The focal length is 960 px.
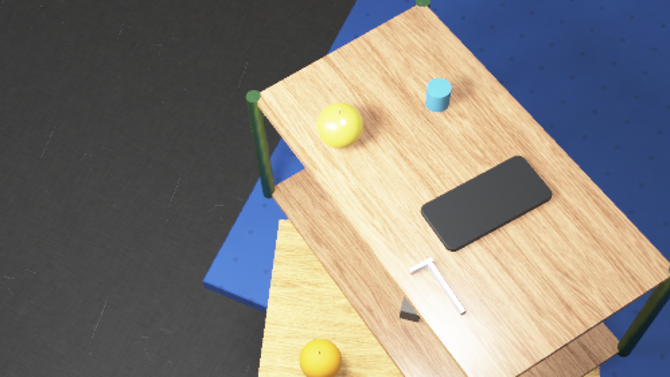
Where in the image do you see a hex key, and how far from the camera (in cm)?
(440, 282), 116.6 cm

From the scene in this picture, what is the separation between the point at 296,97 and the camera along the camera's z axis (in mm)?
1318

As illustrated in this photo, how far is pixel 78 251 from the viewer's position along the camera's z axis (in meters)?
2.188

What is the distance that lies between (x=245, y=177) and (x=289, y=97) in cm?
97.7

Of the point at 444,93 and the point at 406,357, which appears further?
the point at 406,357

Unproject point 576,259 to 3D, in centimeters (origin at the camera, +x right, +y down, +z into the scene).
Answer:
(29.2, 8.6, 118.7)

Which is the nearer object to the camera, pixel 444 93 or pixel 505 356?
pixel 505 356

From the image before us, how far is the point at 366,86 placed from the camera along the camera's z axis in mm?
1324

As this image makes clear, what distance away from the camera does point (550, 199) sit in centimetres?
122.9

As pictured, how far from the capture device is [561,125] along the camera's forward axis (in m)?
1.602

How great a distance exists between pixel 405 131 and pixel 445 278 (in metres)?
0.218

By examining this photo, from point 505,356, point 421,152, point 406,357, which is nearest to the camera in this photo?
point 505,356

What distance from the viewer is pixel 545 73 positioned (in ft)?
5.433

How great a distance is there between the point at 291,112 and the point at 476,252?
31.7 centimetres

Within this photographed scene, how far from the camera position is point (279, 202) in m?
1.530

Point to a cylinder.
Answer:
[437, 94]

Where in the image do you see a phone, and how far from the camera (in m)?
(486, 203), 1.218 m

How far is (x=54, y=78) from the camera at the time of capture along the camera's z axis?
244.2 centimetres

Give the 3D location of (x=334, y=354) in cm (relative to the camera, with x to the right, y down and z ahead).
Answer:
(-0.1, 23.7, 135.6)

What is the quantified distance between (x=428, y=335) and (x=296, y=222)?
10.81 inches
